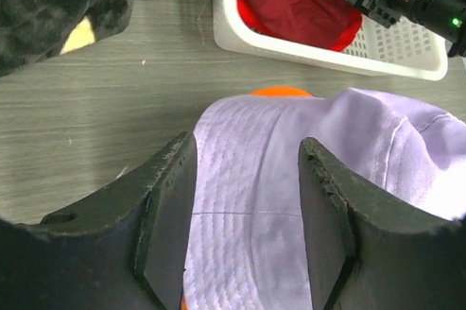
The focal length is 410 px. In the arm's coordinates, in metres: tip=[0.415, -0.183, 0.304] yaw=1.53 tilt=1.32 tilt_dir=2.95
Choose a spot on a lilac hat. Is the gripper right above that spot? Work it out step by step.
Lilac hat: pixel (408, 146)
Where the gripper would land: (89, 217)
Gap right in the image ≈ 0.092 m
Gap up in the image ≈ 0.012 m
Image right, in the arm's axes = (cos(yaw), sin(yaw)) = (cos(1.53), sin(1.53)) = (0.041, 0.999)
Image up, in the arm's axes = (-sin(yaw), cos(yaw)) = (-0.999, 0.041)
Move = gap right * image right + gap up * image up = 0.092 * (0.041, 0.999) + 0.012 * (-0.999, 0.041) = (-0.008, 0.092) m
Goal = tip + move = (0.415, -0.183) + (-0.008, 0.092) = (0.407, -0.091) m
Length of the move = sqrt((-0.008)^2 + 0.092^2) = 0.092 m
Lined up (within 0.02 m)? 0.092 >= 0.02, so no
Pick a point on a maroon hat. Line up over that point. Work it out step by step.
Maroon hat: pixel (302, 12)
Where the gripper would land: (89, 217)
Gap right in the image ≈ 0.217 m
Gap up in the image ≈ 0.266 m
Image right, in the arm's axes = (cos(yaw), sin(yaw)) = (cos(1.53), sin(1.53)) = (0.041, 0.999)
Image up, in the arm's axes = (-sin(yaw), cos(yaw)) = (-0.999, 0.041)
Move = gap right * image right + gap up * image up = 0.217 * (0.041, 0.999) + 0.266 * (-0.999, 0.041) = (-0.257, 0.228) m
Goal = tip + move = (0.415, -0.183) + (-0.257, 0.228) = (0.158, 0.045) m
Length of the move = sqrt((-0.257)^2 + 0.228^2) = 0.344 m
Lined up already (within 0.02 m)? 0.344 >= 0.02, so no
